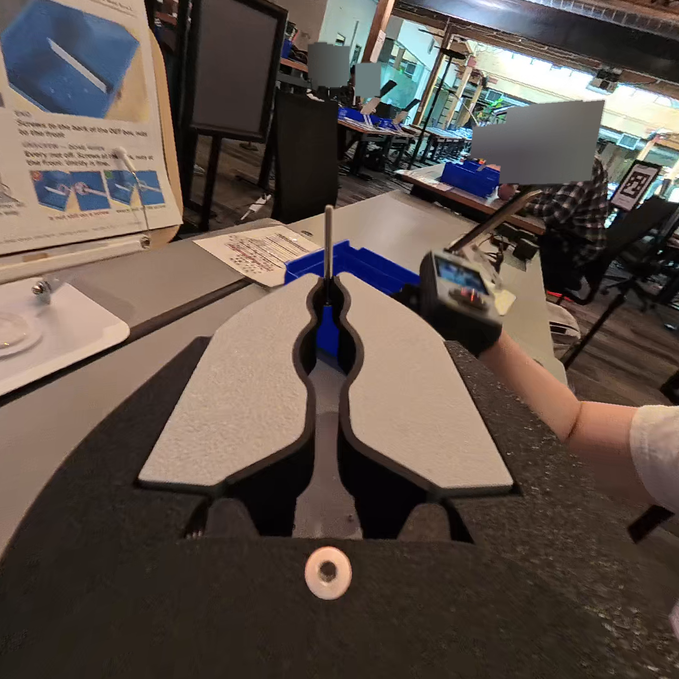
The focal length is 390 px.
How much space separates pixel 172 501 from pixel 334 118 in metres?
1.703

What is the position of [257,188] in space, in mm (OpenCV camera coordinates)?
(-763, -1418, 3454)

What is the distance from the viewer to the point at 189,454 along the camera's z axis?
70 mm

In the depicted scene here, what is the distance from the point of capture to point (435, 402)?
8.1cm

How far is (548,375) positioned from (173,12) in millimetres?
3439

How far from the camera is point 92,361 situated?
1.414 feet

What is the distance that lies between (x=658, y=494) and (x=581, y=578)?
47.2 centimetres

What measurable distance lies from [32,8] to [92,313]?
1.030 ft

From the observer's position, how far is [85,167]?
0.337 m

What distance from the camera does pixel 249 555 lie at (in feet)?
0.177

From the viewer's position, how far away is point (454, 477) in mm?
68

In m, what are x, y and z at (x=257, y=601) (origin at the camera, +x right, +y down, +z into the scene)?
(-0.010, 0.031, 0.050)

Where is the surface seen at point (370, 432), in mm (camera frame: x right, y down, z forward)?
(6, 17, 75)

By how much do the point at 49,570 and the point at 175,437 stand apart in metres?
0.024

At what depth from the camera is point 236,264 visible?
71.1 centimetres

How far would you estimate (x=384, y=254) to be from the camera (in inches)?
42.87

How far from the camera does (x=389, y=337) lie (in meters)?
0.097

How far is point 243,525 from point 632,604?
0.053 meters
